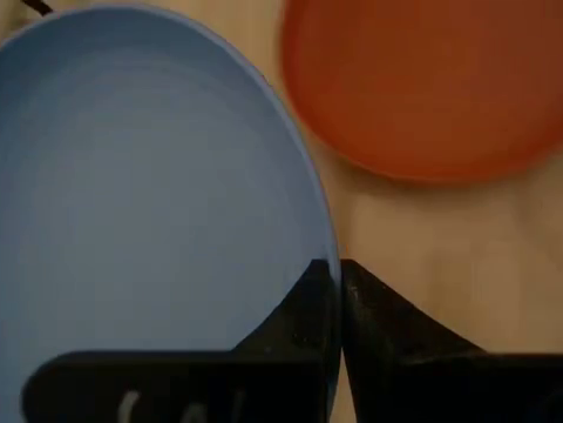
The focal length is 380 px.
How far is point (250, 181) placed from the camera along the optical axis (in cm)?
11.7

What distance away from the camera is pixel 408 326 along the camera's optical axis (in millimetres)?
66

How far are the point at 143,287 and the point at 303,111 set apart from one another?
147mm

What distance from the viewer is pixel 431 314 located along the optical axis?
0.668 feet

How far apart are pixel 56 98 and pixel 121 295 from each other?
7.5 centimetres

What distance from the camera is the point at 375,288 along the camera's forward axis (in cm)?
8.5

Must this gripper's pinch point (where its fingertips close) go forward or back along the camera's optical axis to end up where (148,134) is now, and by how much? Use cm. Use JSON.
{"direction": "forward", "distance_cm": 2.2}

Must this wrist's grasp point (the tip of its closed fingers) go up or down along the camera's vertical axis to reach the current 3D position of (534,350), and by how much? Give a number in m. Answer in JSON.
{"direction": "down", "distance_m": 0.051}

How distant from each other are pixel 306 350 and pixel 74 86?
5.04 inches

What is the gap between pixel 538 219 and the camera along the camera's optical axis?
0.646 feet

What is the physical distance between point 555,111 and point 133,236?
8.49 inches

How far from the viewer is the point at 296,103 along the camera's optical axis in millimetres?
235

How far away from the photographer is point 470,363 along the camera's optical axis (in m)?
0.037

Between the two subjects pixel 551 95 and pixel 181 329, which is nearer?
pixel 181 329

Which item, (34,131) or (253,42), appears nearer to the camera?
(34,131)

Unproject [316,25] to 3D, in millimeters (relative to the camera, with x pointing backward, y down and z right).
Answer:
(-252, -124, 23)

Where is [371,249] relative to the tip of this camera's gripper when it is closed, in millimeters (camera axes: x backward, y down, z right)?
(-111, 2, 36)

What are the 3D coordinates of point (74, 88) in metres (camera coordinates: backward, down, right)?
(-0.138, -0.043, -0.073)

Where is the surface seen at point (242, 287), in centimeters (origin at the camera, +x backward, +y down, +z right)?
(-11.8, 2.3, -1.2)

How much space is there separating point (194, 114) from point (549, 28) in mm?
212

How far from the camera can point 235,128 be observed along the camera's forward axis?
4.61 inches

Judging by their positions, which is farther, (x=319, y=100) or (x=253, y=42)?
(x=253, y=42)

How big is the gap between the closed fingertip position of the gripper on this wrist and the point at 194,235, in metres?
0.050

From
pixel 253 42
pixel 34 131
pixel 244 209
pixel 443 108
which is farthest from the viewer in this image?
pixel 253 42

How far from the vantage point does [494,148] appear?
0.200 meters

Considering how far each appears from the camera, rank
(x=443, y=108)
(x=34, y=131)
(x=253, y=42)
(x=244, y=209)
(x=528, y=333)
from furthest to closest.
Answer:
(x=253, y=42) → (x=443, y=108) → (x=528, y=333) → (x=34, y=131) → (x=244, y=209)

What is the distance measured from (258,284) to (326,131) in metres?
0.139
